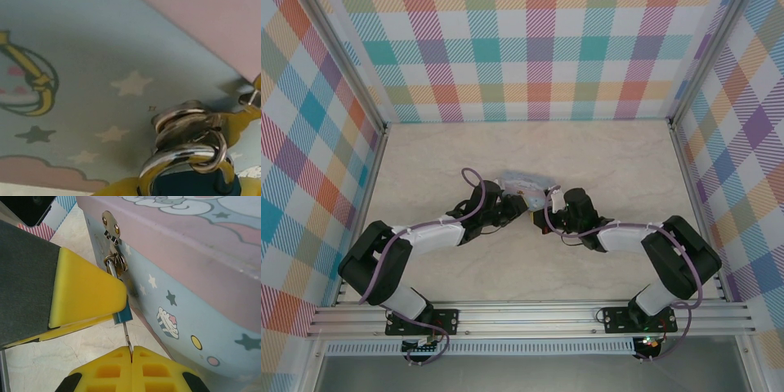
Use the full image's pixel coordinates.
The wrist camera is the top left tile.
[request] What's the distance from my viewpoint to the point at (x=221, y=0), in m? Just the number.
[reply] 0.059
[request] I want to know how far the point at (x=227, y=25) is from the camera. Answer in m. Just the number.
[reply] 0.064
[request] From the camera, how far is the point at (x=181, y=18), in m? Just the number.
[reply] 0.061
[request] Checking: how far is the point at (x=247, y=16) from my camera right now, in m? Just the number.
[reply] 0.062
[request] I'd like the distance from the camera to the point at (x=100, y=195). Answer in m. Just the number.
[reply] 0.085
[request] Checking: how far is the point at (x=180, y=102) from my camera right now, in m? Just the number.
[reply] 0.082
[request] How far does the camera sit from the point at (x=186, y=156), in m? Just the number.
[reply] 0.080
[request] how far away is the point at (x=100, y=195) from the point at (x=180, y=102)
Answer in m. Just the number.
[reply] 0.028
